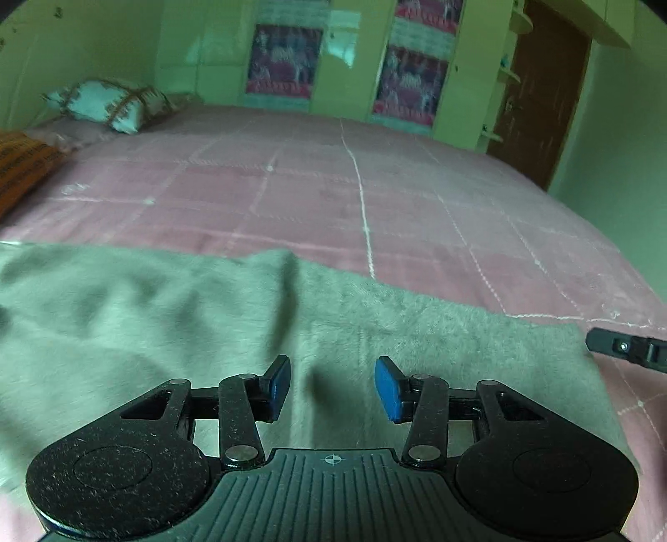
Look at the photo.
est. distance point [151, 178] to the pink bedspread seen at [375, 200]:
36 centimeters
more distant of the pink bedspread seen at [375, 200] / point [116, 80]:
point [116, 80]
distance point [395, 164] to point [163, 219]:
53 centimeters
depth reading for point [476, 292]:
34 centimeters
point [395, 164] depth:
68 centimeters
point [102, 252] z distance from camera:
24 centimeters
